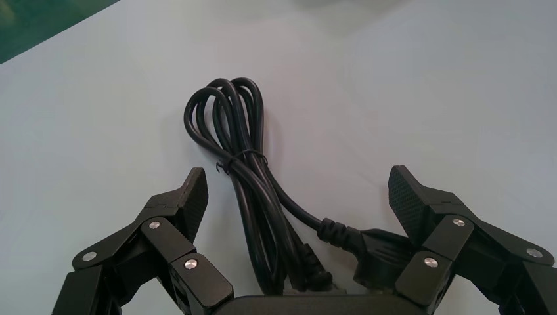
Is the point at column 518, row 302 or the point at column 120, row 142 the nearer one?
[A] the point at column 120, row 142
[B] the point at column 518, row 302
B
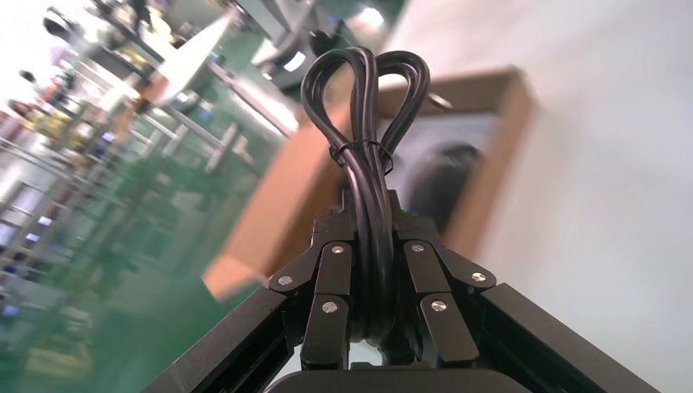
Is the point at column 283, row 174 or the point at column 501, row 360 the nearer one?
[A] the point at column 501, row 360
[B] the point at column 283, row 174
A
